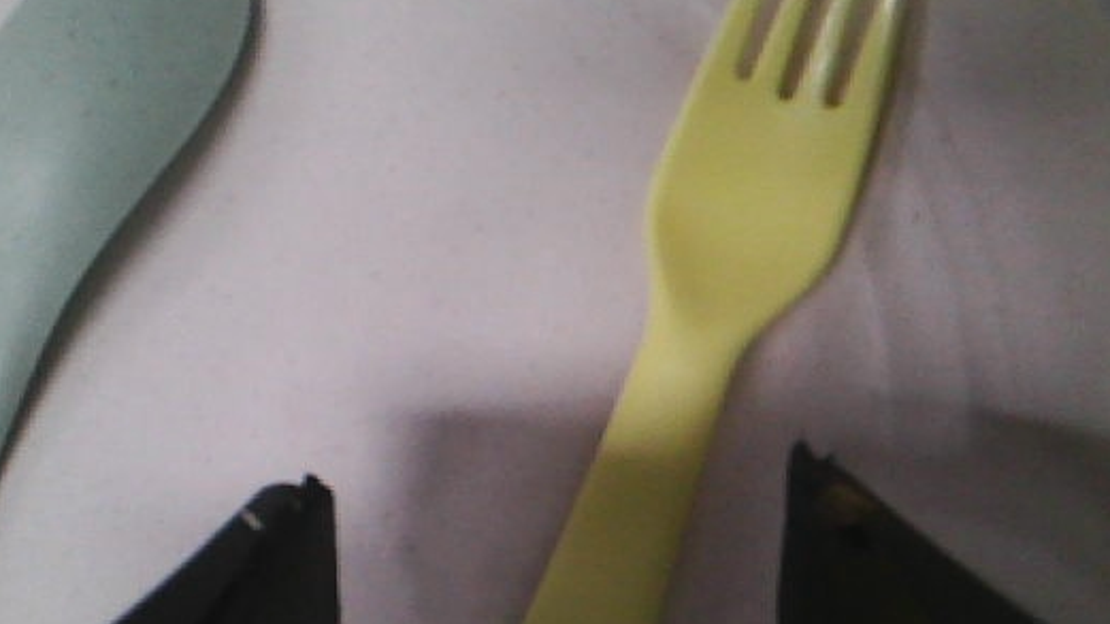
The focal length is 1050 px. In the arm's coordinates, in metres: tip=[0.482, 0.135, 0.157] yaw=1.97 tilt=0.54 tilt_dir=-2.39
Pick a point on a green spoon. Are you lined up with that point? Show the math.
Green spoon: at (52, 188)
Spot straight below the gripper: (589, 535)
Offset right in the picture ≈ -0.073 m
Offset up in the picture ≈ 0.048 m
Picture right, in the arm's axes = (cos(yaw), sin(yaw)) = (cos(1.97), sin(1.97)) = (-0.389, 0.921)
Picture up, in the arm's axes = (-sin(yaw), cos(yaw)) = (-0.921, -0.389)
Move = offset right · picture right + offset up · picture up = -0.073 · (-0.389, 0.921) + 0.048 · (-0.921, -0.389) = (-0.016, -0.086) m
Goal = tip + move = (0.482, 0.135) + (-0.016, -0.086) = (0.466, 0.049) m
Distance to move = √((-0.016)² + (-0.086)²) = 0.087 m
Lined up (within 0.02 m)? 0.087 ≥ 0.02, so no
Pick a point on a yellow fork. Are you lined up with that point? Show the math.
Yellow fork: at (710, 316)
Spot straight below the gripper: (589, 535)
Offset right in the picture ≈ 0.017 m
Offset up in the picture ≈ 0.028 m
Picture right, in the arm's axes = (cos(yaw), sin(yaw)) = (cos(1.97), sin(1.97)) = (-0.389, 0.921)
Picture up, in the arm's axes = (-sin(yaw), cos(yaw)) = (-0.921, -0.389)
Move = offset right · picture right + offset up · picture up = 0.017 · (-0.389, 0.921) + 0.028 · (-0.921, -0.389) = (-0.032, 0.005) m
Goal = tip + move = (0.482, 0.135) + (-0.032, 0.005) = (0.450, 0.140) m
Distance to move = √((-0.032)² + 0.005²) = 0.032 m
Lined up (within 0.02 m)? 0.032 ≥ 0.02, so no
